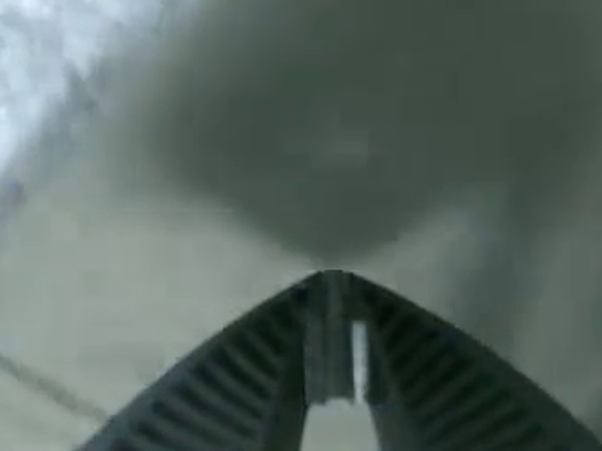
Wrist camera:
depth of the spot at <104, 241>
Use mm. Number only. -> 137
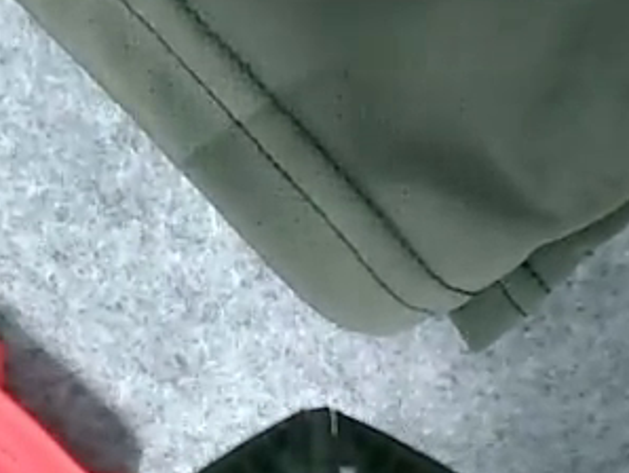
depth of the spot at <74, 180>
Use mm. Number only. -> 178
